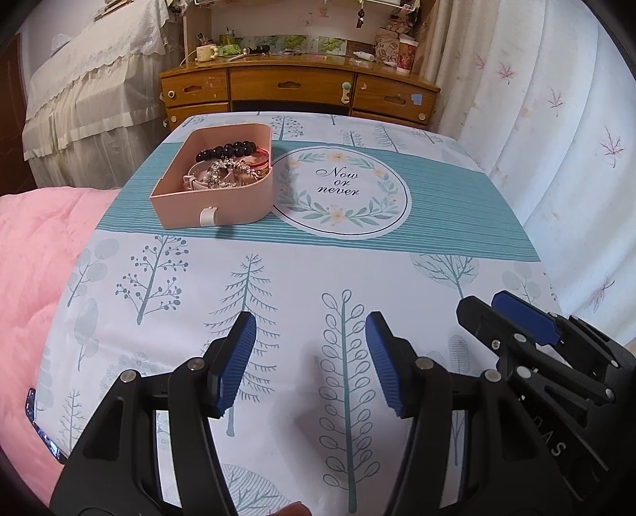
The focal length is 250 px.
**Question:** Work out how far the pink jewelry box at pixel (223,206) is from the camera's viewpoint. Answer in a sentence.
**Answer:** The pink jewelry box at pixel (223,206) has a depth from the camera of 23.8 cm.

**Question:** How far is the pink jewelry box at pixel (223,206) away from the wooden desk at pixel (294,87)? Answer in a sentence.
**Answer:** Taking depth into account, the pink jewelry box at pixel (223,206) and the wooden desk at pixel (294,87) are 81.6 cm apart.

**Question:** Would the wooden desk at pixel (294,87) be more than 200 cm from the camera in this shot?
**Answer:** No.

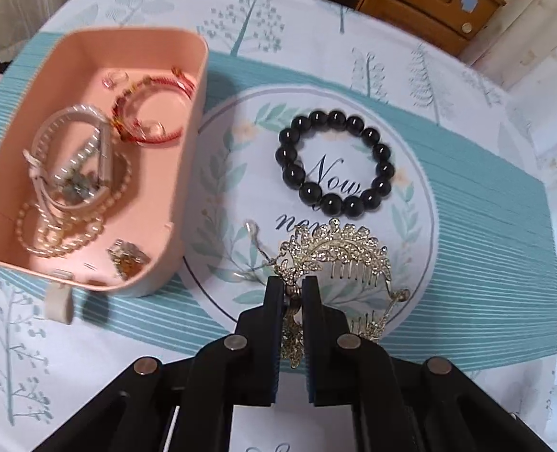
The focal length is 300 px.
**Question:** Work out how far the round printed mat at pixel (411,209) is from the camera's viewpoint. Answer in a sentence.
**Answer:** The round printed mat at pixel (411,209) has a depth from the camera of 21.4 cm.

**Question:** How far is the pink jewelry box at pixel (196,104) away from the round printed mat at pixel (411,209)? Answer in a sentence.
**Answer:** Taking depth into account, the pink jewelry box at pixel (196,104) and the round printed mat at pixel (411,209) are 17.4 cm apart.

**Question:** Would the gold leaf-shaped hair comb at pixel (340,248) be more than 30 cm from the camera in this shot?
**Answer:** No.

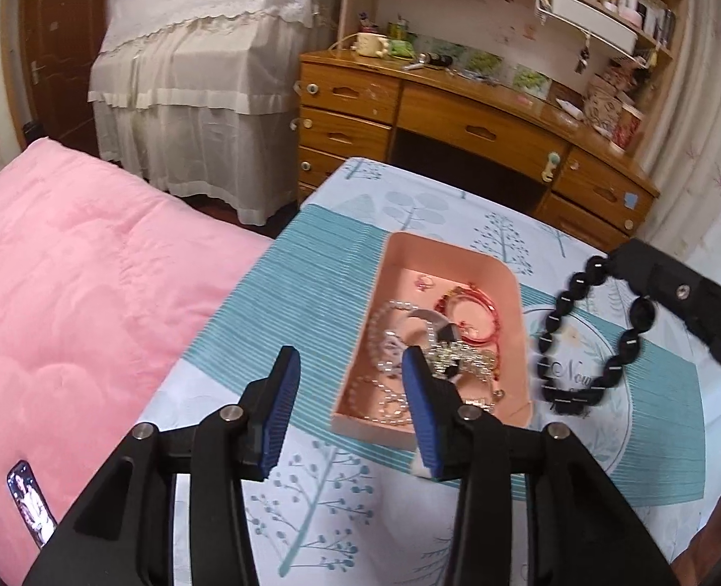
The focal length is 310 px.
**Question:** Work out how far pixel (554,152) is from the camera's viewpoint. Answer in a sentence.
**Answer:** Pixel (554,152) has a depth from the camera of 66.3 cm.

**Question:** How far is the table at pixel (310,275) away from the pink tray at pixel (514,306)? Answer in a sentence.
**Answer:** Taking depth into account, the table at pixel (310,275) and the pink tray at pixel (514,306) are 19.1 cm apart.

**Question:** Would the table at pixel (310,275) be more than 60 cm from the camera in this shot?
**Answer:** No.

